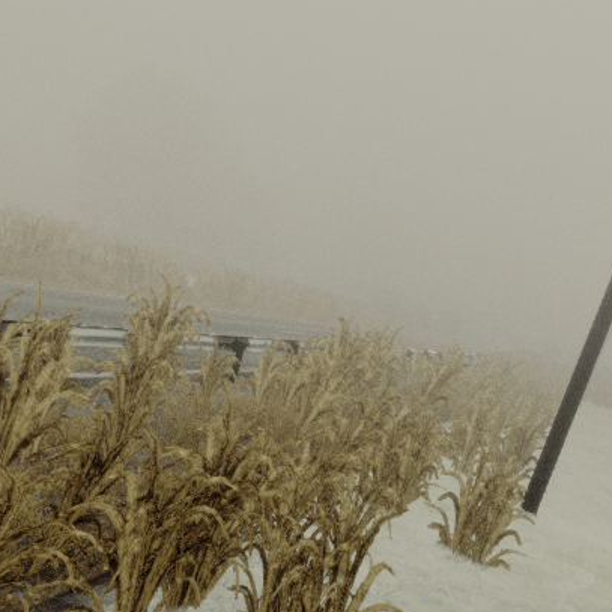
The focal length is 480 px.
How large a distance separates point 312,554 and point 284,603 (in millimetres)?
741

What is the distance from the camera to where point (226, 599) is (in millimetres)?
4353

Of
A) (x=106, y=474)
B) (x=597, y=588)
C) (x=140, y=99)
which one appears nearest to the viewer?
(x=106, y=474)

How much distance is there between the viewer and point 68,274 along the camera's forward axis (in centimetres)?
1699

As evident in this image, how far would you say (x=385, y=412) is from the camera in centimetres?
769

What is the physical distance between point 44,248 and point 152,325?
12.1m

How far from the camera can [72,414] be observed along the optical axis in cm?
655

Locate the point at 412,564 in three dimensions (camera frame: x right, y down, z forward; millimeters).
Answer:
(1385, 3356, 5783)

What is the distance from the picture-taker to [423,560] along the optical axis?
596 cm

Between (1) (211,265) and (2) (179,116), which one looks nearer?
(1) (211,265)

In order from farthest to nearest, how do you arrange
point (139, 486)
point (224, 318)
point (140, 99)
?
point (140, 99) > point (224, 318) > point (139, 486)

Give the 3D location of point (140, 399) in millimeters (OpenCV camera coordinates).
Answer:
(-1623, 962, 4930)

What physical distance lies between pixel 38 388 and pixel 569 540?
28.9 ft

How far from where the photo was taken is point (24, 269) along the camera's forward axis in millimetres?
16125

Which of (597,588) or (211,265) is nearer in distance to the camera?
(597,588)

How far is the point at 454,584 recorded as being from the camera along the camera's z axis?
5575 millimetres

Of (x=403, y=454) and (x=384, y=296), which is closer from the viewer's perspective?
(x=403, y=454)

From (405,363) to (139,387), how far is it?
369 inches

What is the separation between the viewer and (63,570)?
150 inches

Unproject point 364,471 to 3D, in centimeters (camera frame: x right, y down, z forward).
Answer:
(61, 169, 469)

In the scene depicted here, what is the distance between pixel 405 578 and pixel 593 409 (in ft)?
96.8

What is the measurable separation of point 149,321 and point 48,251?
12.3 metres

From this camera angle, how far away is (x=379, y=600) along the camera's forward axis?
16.1 ft
